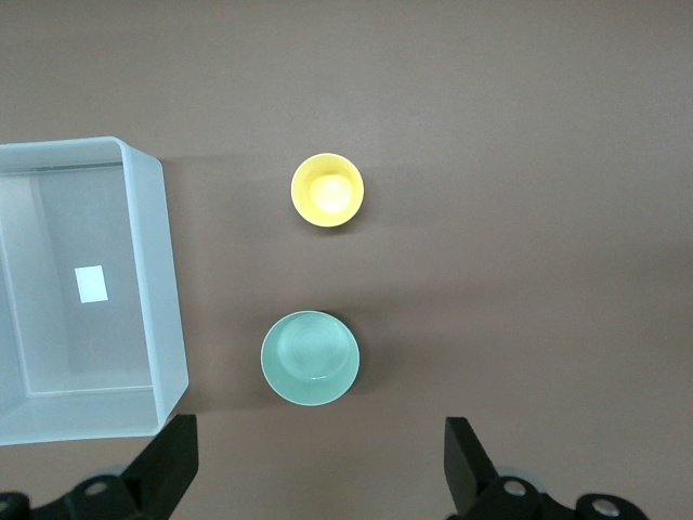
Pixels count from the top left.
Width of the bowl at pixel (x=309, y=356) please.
about 12.4 cm

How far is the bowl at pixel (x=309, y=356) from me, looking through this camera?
about 55.7 cm

